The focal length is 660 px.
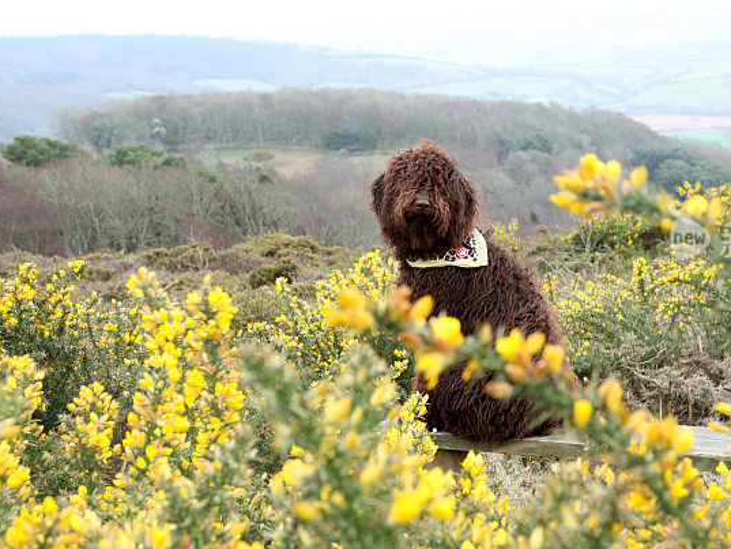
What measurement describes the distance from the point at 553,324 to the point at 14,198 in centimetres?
2201

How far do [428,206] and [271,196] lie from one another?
65.2ft

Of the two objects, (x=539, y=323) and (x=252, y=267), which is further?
(x=252, y=267)

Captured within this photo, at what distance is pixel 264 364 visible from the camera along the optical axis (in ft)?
2.94

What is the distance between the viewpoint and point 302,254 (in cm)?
1290

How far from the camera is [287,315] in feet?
18.0

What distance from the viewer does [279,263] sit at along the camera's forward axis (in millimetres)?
10919

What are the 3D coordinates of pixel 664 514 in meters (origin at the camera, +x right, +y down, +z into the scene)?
(0.51, 0.41, 1.11)

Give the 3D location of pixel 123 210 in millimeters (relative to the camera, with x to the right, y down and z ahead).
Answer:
(-7337, -1983, 20866)

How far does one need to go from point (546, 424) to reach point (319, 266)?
28.0 feet

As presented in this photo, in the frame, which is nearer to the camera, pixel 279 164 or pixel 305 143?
pixel 279 164

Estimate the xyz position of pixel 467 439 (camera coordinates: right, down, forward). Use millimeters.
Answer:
(520, 831, 3357)

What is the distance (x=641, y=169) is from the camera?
971 mm

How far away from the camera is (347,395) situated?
4.44 feet

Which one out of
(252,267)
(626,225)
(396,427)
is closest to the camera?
(396,427)

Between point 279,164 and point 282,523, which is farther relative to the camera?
point 279,164

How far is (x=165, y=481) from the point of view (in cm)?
141

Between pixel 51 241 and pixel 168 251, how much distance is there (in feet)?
29.0

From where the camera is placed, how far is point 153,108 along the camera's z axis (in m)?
46.0

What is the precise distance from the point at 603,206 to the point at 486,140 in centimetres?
3978

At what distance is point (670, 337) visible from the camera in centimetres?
467

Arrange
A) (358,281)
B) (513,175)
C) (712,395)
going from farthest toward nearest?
1. (513,175)
2. (358,281)
3. (712,395)

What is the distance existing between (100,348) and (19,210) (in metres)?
19.1
